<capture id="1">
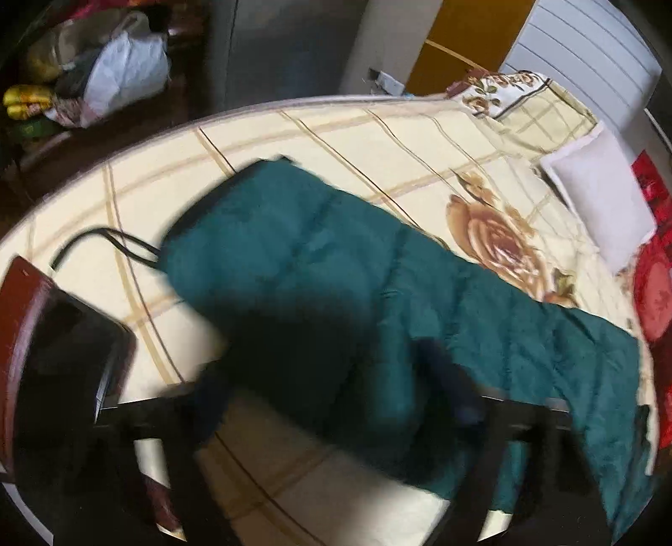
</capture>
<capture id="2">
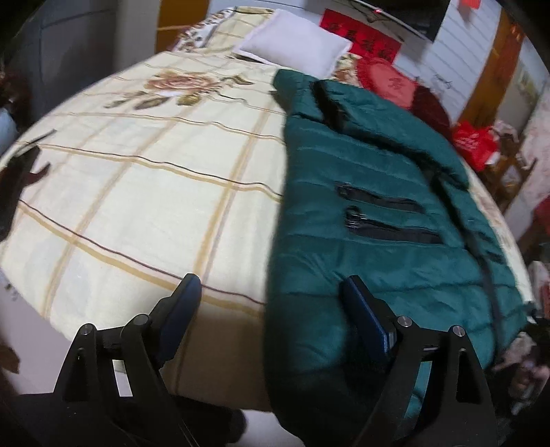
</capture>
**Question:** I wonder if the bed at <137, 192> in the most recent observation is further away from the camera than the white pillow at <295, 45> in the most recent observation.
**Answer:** no

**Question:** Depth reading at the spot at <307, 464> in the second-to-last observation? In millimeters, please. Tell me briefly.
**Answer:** Maybe 97 mm.

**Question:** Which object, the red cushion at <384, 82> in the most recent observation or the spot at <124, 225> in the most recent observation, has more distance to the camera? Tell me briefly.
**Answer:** I think the red cushion at <384, 82> in the most recent observation.

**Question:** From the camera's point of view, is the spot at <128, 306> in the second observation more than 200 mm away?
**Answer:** no

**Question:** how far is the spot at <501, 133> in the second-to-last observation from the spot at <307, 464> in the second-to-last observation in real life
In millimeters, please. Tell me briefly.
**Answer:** It comes to 741 mm.

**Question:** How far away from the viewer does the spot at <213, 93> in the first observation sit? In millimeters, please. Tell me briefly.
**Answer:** The spot at <213, 93> in the first observation sits about 684 mm away.

